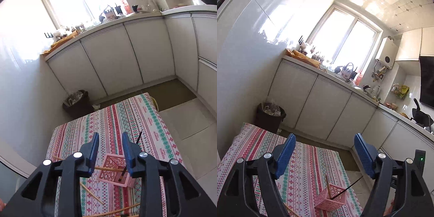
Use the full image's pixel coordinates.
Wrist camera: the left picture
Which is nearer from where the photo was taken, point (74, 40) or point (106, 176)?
point (106, 176)

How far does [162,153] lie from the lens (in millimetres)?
269

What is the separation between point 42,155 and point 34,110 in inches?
12.24

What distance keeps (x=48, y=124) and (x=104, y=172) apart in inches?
25.09

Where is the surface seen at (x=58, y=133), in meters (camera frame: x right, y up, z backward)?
(-0.299, -0.147, -0.548)

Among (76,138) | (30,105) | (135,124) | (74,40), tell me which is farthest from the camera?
(74,40)

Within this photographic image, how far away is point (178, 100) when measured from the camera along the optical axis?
2.478 feet

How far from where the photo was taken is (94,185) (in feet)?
0.896

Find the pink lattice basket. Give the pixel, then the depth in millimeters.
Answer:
(111, 175), 225 millimeters

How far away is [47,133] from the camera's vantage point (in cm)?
63.4

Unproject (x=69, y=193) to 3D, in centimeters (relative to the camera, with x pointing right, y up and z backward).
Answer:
(-2.2, -4.6, -3.9)

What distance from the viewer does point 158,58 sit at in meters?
0.816

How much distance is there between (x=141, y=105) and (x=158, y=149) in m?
0.219

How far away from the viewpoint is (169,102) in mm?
788

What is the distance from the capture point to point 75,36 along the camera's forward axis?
751 mm

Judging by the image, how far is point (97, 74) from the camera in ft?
3.066

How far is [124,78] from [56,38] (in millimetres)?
1113

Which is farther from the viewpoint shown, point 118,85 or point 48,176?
point 118,85
